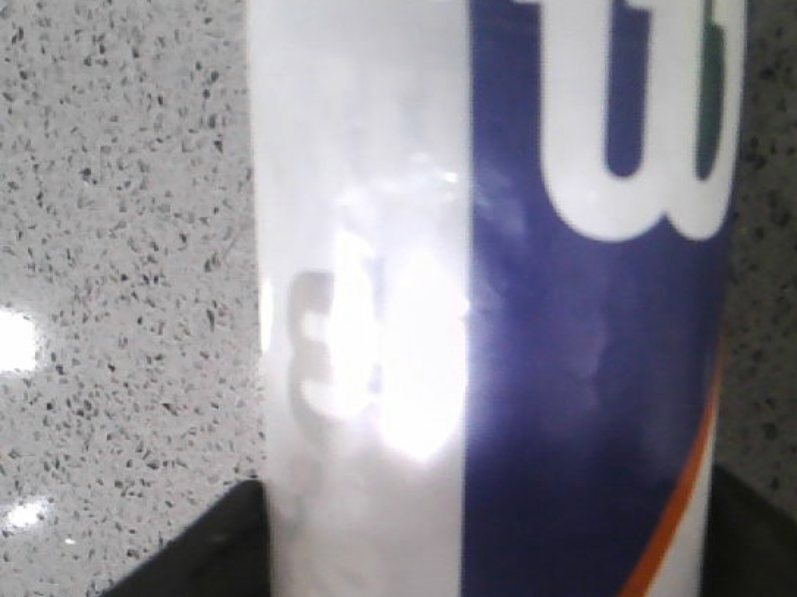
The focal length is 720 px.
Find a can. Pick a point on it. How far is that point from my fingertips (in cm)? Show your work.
Where the fingertips would meet: at (483, 527), depth ~ 11.7 cm
Can: at (493, 173), depth ~ 7.5 cm
Ahead = object depth - fingertip depth = 7.5 - 11.7 = -4.2 cm
Right of the fingertips ~ 0.0 cm
Down from the fingertips ~ -4.8 cm
Straight-line distance = sqrt(ahead**2 + right**2 + down**2) = sqrt((-4.2)**2 + 0.0**2 + (-4.8)**2) = 6.4 cm
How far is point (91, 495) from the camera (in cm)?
19.0
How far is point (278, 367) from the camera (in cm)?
8.9
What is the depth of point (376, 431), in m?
0.08
